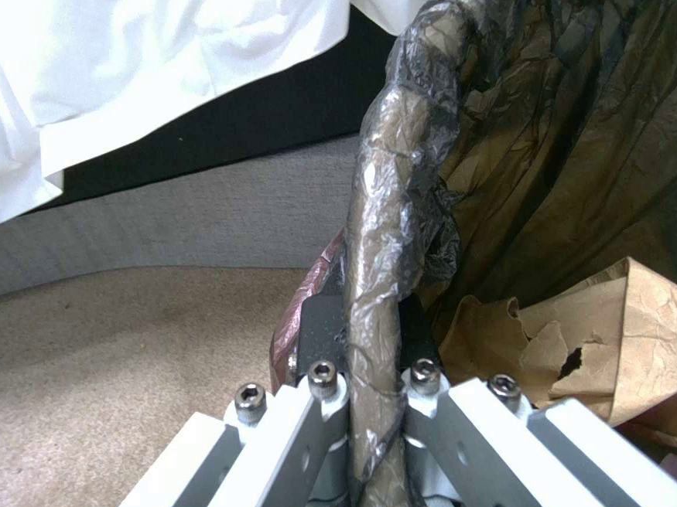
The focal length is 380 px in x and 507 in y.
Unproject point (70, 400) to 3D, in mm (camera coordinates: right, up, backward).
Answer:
(-396, -164, -541)

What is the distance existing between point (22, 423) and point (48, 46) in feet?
1.476

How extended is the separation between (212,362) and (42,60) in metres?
0.354

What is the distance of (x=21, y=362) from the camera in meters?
0.586

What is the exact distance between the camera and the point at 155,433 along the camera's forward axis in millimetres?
501

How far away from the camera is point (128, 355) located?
0.572 meters

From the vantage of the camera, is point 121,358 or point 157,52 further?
point 121,358

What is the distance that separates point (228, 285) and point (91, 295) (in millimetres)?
251

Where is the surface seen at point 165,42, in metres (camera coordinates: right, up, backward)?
(-0.149, 0.136, -0.319)

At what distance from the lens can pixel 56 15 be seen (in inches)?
11.25

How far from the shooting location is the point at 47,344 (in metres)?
0.601

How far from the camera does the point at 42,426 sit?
521 mm

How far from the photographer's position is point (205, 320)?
594mm

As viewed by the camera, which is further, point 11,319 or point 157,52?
point 11,319

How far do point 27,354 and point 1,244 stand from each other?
14.5 cm

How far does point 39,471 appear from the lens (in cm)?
48.6

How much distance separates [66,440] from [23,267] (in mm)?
283

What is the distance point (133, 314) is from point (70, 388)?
4.65 inches

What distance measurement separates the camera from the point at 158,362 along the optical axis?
1.841 feet

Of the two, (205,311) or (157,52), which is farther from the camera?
(205,311)

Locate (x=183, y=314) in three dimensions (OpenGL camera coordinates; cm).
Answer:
(-25.2, -7.4, -60.5)
